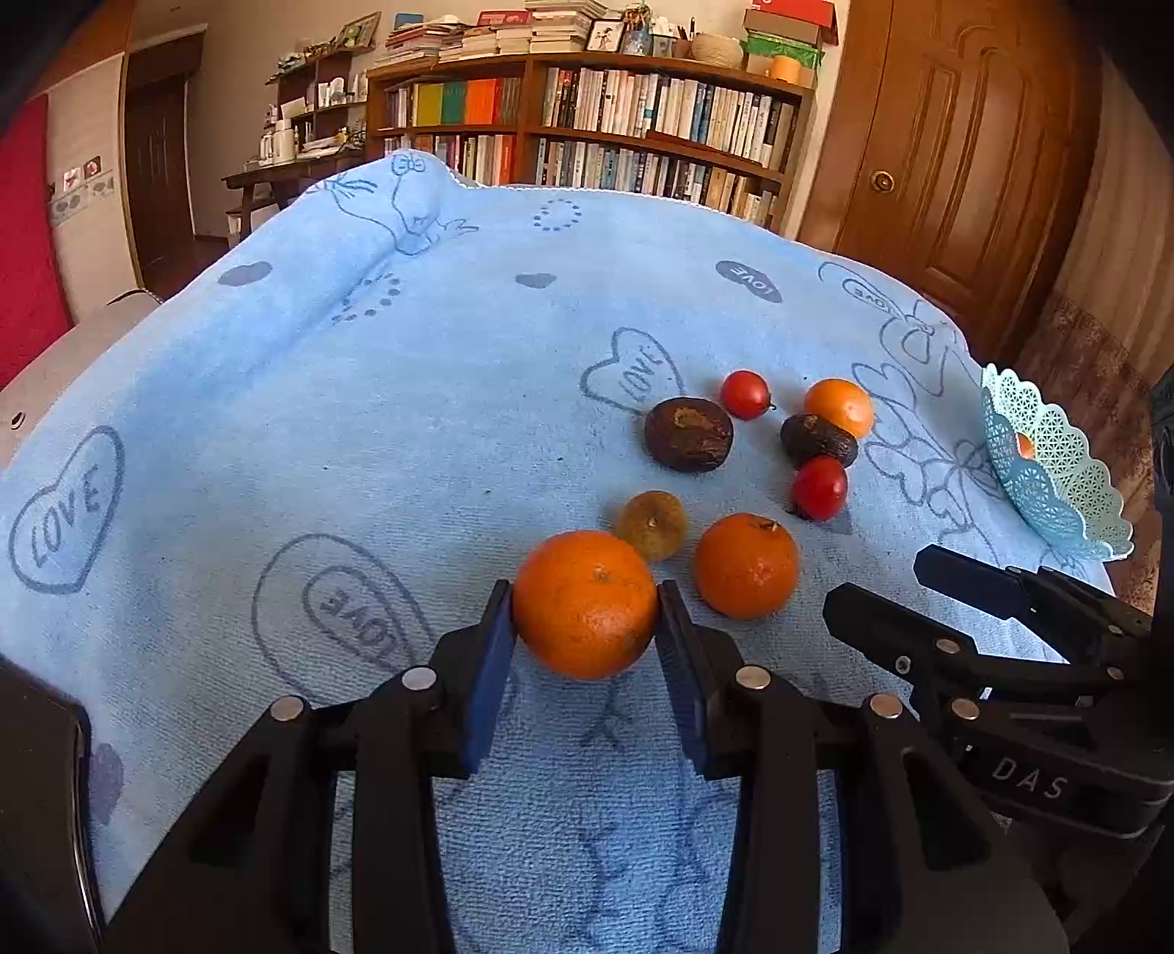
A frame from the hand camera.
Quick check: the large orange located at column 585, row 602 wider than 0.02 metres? Yes
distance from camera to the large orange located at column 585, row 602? 10.5 centimetres
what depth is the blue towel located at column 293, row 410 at 18.5 centimetres
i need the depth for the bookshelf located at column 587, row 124 104.2 centimetres
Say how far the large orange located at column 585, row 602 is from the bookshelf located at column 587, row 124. 144.3 centimetres
